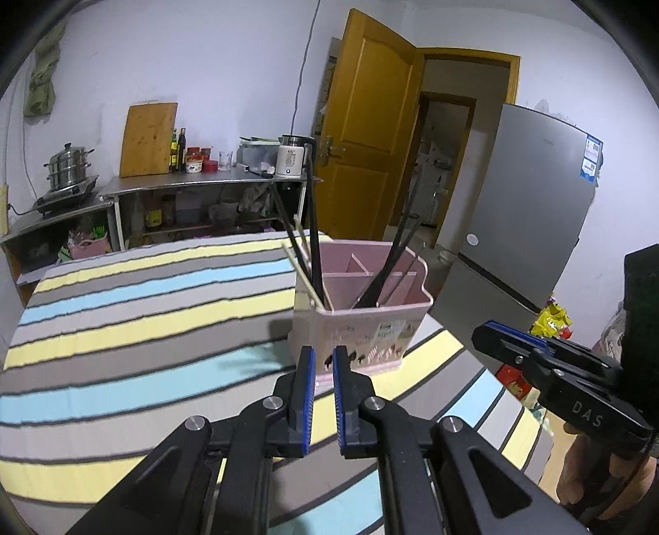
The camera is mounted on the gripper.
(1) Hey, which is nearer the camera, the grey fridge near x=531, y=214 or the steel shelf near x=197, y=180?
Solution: The grey fridge
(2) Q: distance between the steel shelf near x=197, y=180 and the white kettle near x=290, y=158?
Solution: 19.3 inches
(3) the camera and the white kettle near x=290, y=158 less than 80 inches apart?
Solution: Yes
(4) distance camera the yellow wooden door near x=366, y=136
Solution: 58.3 inches
